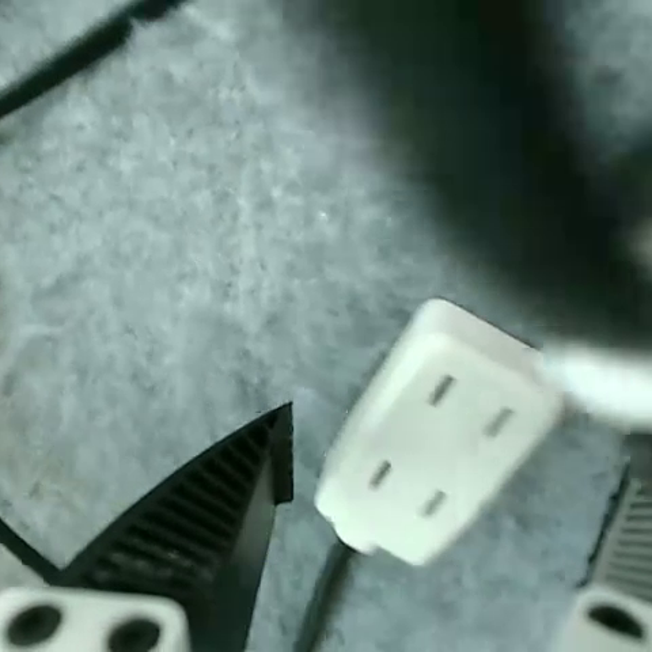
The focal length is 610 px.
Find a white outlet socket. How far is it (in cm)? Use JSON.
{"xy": [435, 429], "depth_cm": 11.1}
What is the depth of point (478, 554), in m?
0.140
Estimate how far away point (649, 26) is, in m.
0.098
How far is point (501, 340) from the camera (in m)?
0.117
